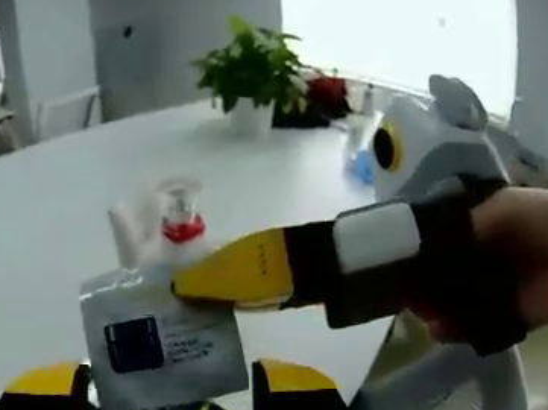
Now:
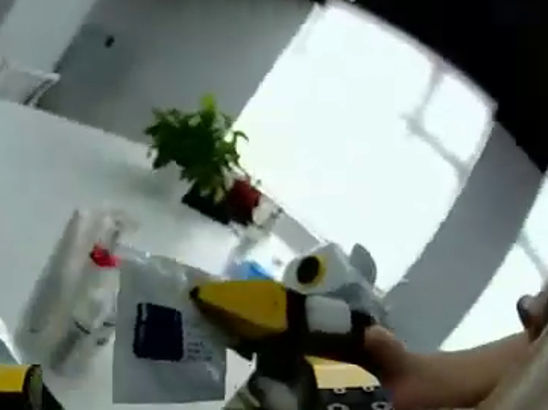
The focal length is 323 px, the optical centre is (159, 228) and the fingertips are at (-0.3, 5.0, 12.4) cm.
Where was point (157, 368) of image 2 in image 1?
[146, 377]
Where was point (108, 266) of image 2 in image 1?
[189, 238]
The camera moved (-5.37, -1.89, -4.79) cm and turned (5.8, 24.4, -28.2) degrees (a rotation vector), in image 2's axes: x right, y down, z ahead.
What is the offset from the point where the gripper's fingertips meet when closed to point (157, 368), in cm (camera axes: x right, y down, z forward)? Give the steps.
In image 1: (146, 377)
Lens distortion: noticeable, but triangulation still works here
Without the rotation = (146, 377) rotated by (-5.8, -24.4, 28.2) degrees = (-104, 380)
Parallax in x = -104 − 157 = -261 px
Pixels from centre = -104 − 159 = -263 px
Depth = (focal length × move right − pixels from centre × move ahead) ÷ parallax = (323 × (-5.37) − (-263) × (-4.79)) ÷ (-261) = (-1734.51 − 1259.77) ÷ (-261) = -2994.28 ÷ (-261) = 11.5 cm
Right of the camera ≈ -0.1 cm
Down from the camera ≈ 5.3 cm
Offset = (right, down, depth) − fingertips = (-0.1, 5.3, 11.5) − (-0.3, 5.0, 12.4) = (0.2, 0.3, -0.9) cm
Would the fingertips close on that exact spot? yes
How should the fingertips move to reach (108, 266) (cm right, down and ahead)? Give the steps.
In image 1: (189, 238)
Lens distortion: small
Without the rotation = (189, 238) rotated by (-5.8, -24.4, 28.2) degrees = (35, 250)
Parallax in x = 35 − 108 = -73 px
Pixels from centre = 35 − 159 = -124 px
Depth = (focal length × move right − pixels from centre × move ahead) ÷ parallax = (323 × (-5.37) − (-124) × (-4.79)) ÷ (-73) = (-1734.51 − 593.96) ÷ (-73) = -2328.47 ÷ (-73) = 31.9 cm
Right of the camera = (x − centre x) × depth ÷ focal length = (108 − 159) × 31.9 ÷ 323 = -5.0 cm
Down from the camera = (y − centre y) × depth ÷ focal length = (266 − 228) × 31.9 ÷ 323 = 3.8 cm
Offset = (right, down, depth) − fingertips = (-5.0, 3.8, 31.9) − (-0.3, 5.0, 12.4) = (-4.7, -1.2, 19.5) cm
Would the fingertips close on that exact spot? no
